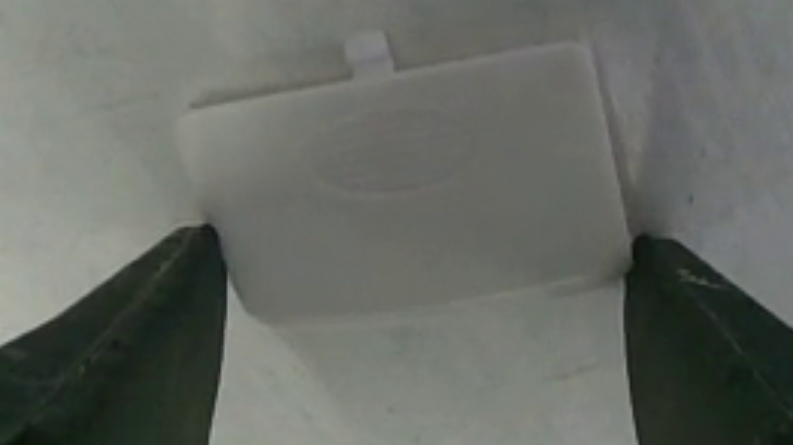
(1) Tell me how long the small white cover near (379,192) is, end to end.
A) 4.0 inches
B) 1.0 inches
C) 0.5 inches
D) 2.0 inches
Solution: D
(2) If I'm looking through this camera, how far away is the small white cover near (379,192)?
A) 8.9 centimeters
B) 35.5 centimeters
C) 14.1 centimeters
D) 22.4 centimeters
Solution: C
